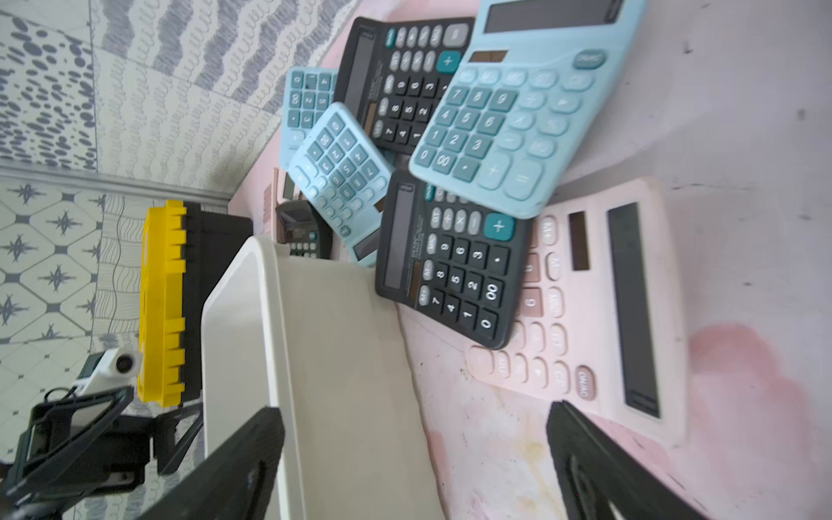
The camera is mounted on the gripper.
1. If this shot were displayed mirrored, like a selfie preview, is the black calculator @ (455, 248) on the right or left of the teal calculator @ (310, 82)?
left
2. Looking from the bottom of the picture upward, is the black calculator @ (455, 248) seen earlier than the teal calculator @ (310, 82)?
yes
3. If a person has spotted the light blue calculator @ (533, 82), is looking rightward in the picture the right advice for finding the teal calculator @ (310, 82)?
no
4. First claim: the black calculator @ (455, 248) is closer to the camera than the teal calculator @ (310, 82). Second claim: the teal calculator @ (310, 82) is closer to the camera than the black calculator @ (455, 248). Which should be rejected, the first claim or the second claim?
the second claim
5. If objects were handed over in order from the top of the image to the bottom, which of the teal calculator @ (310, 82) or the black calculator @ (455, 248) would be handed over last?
the black calculator
